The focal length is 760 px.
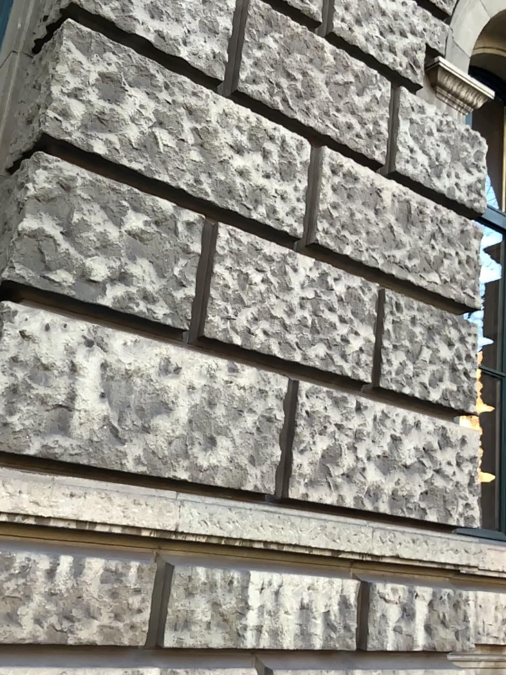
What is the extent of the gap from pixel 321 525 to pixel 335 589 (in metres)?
0.24

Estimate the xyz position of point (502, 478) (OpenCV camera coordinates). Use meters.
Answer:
(1.50, 0.85, 4.52)

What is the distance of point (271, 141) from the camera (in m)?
3.04

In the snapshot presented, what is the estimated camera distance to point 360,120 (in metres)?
3.36

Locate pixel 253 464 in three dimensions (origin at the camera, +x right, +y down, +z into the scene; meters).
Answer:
(0.00, 0.46, 2.75)

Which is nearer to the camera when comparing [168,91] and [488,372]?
[168,91]

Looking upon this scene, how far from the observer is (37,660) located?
220 centimetres

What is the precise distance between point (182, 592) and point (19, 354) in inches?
36.4

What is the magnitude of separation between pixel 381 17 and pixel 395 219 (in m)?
1.02

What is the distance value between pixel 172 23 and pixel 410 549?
227cm

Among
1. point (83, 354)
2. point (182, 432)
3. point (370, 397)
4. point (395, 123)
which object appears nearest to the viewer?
point (83, 354)

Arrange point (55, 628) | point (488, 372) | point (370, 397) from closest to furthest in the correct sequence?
point (55, 628) → point (370, 397) → point (488, 372)

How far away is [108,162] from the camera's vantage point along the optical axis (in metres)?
2.58

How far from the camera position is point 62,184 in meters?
2.49

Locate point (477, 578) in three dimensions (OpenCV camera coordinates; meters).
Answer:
(1.04, 1.11, 3.49)

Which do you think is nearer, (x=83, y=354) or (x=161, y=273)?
(x=83, y=354)

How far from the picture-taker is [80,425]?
2360mm

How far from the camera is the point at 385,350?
3.21m

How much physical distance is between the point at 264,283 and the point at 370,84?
1.22 metres

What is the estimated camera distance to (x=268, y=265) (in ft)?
9.56

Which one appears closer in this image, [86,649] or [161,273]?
[86,649]

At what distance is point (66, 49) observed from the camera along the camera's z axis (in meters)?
2.58

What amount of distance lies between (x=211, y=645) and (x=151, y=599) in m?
0.30
